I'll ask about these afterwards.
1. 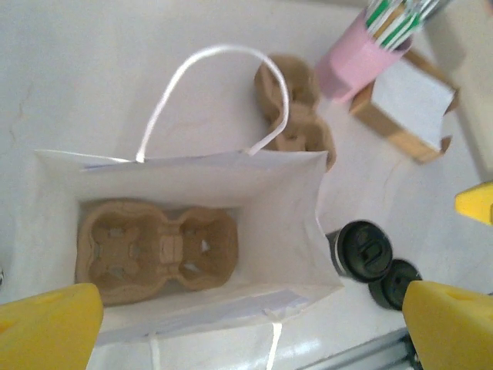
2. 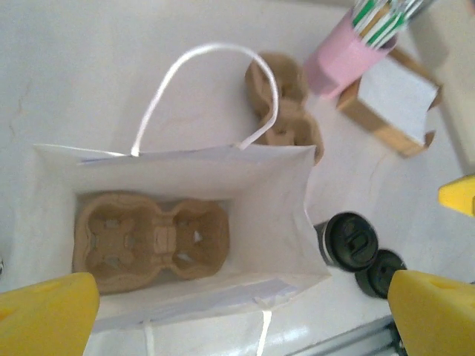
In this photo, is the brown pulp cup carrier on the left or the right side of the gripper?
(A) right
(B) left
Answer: B
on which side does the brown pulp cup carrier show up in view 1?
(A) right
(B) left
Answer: B
